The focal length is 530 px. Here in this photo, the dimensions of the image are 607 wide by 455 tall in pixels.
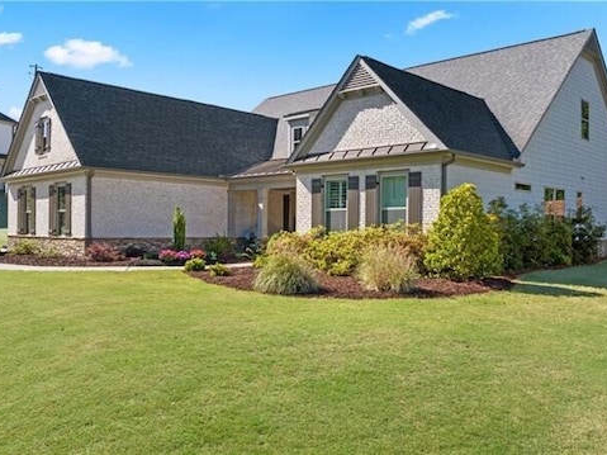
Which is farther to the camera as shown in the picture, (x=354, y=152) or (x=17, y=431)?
(x=354, y=152)

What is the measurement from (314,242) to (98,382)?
9844 millimetres

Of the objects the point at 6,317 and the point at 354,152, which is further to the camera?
the point at 354,152

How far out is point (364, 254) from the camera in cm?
1248

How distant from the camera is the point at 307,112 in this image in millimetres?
22501

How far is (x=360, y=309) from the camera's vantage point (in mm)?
8925

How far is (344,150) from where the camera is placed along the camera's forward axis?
55.8 feet

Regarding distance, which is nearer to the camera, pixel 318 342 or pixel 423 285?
pixel 318 342

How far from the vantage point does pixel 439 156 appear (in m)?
14.2

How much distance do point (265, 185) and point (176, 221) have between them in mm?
4178

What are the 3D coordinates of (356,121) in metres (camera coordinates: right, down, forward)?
(1.71, -3.40, 16.78)

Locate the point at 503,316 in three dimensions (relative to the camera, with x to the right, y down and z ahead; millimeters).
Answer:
(3265, 1445, 8449)

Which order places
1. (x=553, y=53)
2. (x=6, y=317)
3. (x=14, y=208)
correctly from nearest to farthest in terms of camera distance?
(x=6, y=317) → (x=553, y=53) → (x=14, y=208)

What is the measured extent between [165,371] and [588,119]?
2007 centimetres

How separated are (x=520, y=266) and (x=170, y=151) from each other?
14.7 m

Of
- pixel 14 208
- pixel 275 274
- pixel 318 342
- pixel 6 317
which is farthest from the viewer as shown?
pixel 14 208

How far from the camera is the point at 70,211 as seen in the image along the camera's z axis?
20504 mm

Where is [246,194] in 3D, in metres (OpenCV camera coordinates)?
(-2.56, -1.49, 23.93)

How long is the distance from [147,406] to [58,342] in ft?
9.41

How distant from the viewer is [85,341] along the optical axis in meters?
7.40

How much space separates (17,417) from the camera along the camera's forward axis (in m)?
5.22

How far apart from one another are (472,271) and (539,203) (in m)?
7.75

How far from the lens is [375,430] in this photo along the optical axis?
4.63m
